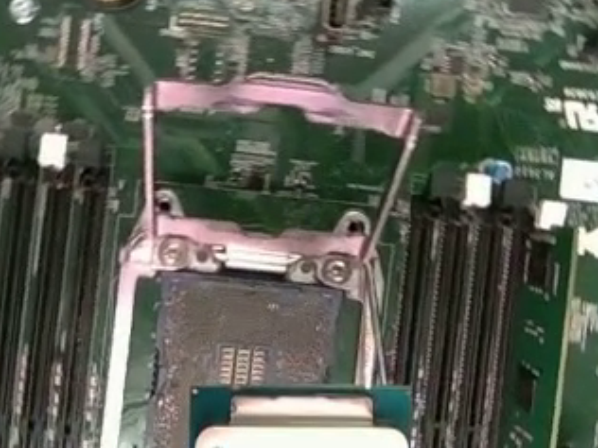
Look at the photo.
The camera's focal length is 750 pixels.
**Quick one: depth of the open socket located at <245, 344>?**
21.8 cm

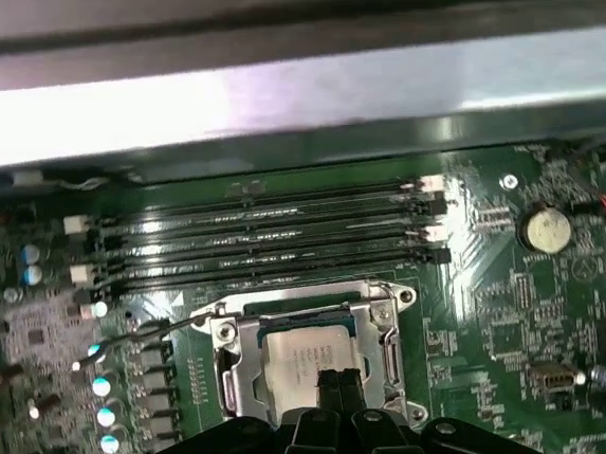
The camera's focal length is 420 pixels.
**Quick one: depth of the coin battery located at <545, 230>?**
18.4 cm

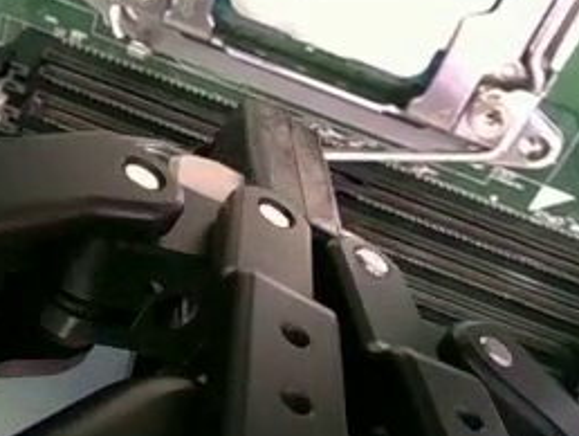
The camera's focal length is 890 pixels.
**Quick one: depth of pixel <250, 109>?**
15.4 cm

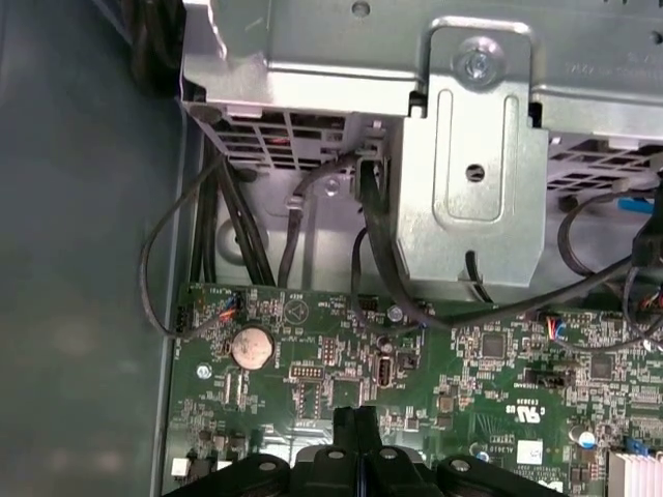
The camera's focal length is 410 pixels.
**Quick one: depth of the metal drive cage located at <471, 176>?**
13.4 cm

